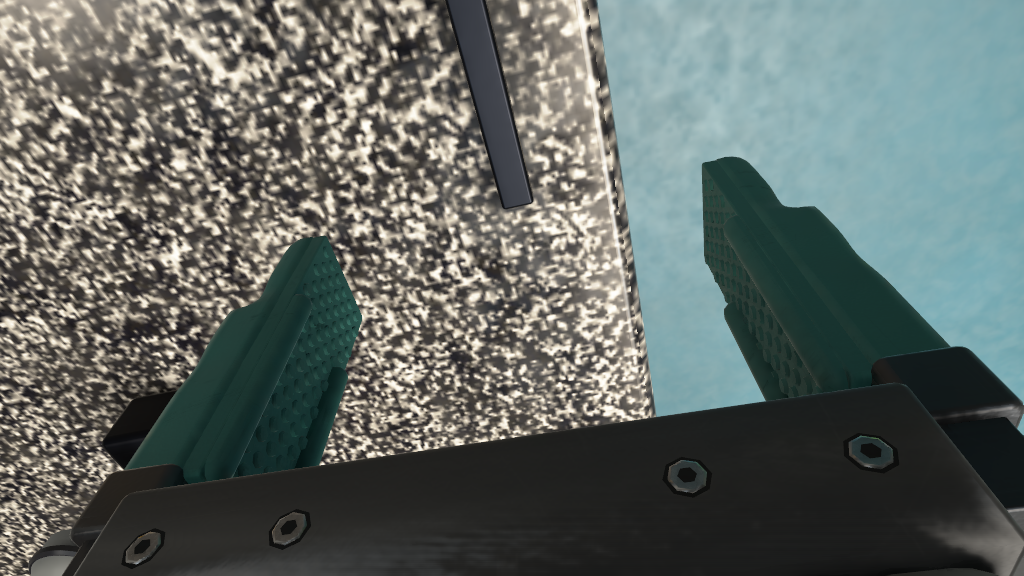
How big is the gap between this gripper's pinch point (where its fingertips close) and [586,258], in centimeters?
32.0

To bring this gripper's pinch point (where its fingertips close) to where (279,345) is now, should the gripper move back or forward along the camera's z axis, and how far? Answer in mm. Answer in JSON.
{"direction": "back", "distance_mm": 38}

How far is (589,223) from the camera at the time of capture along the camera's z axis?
0.450 meters

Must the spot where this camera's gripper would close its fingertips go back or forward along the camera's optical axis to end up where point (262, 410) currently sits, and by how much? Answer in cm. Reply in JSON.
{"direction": "back", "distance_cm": 4.9}

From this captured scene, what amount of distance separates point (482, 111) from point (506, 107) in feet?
0.053

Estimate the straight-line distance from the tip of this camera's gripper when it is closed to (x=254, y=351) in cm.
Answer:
6.9

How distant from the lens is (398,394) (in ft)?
1.813

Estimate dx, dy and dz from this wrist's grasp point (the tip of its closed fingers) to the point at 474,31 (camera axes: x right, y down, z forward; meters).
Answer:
(-0.025, -0.146, 0.205)

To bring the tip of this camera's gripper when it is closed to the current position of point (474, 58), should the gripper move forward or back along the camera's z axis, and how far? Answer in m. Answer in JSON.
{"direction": "forward", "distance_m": 0.213}

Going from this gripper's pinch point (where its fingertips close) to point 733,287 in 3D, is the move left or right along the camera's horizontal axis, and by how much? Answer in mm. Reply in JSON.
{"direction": "right", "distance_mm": 47}

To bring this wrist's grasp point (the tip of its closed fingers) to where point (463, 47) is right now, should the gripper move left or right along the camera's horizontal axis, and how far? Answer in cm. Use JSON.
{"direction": "left", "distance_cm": 3.2}

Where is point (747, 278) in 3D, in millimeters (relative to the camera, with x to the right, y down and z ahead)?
(47, -2, 116)

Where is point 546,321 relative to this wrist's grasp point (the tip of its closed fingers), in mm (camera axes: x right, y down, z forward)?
(28, 40, 351)

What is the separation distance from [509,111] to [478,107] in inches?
0.81

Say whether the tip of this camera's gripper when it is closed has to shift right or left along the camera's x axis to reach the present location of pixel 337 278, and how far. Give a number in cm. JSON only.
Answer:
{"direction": "left", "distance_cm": 4.7}

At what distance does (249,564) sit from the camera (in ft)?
0.202

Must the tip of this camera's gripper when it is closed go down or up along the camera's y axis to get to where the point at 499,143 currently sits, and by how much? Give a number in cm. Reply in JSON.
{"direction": "up", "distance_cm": 8.8}

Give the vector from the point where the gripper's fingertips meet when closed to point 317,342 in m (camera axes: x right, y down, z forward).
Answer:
(-0.047, 0.024, -0.018)

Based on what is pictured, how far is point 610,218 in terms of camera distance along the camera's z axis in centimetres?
44.7

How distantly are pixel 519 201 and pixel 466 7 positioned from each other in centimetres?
13.2
